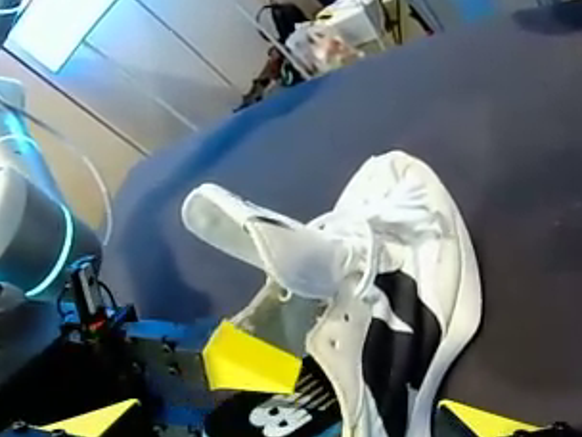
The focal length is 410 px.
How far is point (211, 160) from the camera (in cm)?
65.6
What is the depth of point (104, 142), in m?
2.014
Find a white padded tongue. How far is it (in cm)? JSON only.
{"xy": [305, 259], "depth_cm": 17.2}
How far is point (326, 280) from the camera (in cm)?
18.1
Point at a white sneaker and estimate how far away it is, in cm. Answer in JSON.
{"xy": [374, 292], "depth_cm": 20.3}
